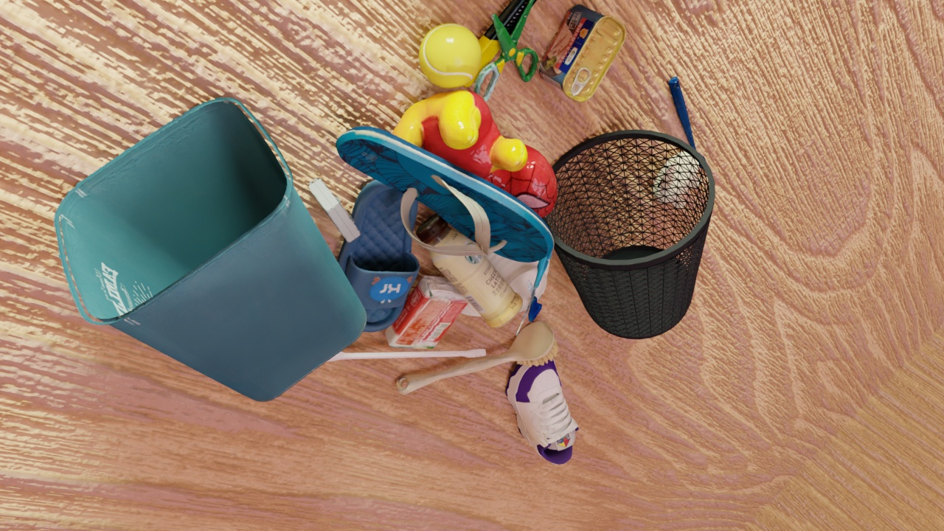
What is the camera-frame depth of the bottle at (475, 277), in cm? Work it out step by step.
Edges: (424, 221), (511, 319)
True size across the view ≈ 16.6 cm
Size in pixels = sqrt((511 - 424)^2 + (319 - 221)^2) = 131 px
Focal length ≈ 680 px
Depth = focal length * true size / size in pixels = 680 * 16.6 / 131 = 86.2 cm
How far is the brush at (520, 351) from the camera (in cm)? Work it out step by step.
Edges: (401, 394), (553, 332)
True size across the view ≈ 25.0 cm
Size in pixels = sqrt((553 - 401)^2 + (394 - 332)^2) = 164 px
Depth = focal length * true size / size in pixels = 680 * 25.0 / 164 = 103.7 cm
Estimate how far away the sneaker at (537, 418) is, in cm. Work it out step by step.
Edges: (524, 364), (560, 464)
True size across the view ≈ 18.1 cm
Size in pixels = sqrt((560 - 524)^2 + (464 - 364)^2) = 106 px
Depth = focal length * true size / size in pixels = 680 * 18.1 / 106 = 116.1 cm
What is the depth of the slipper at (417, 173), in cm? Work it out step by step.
Edges: (346, 132), (552, 251)
True size across the view ≈ 26.2 cm
Size in pixels = sqrt((552 - 346)^2 + (251 - 132)^2) = 238 px
Depth = focal length * true size / size in pixels = 680 * 26.2 / 238 = 74.9 cm
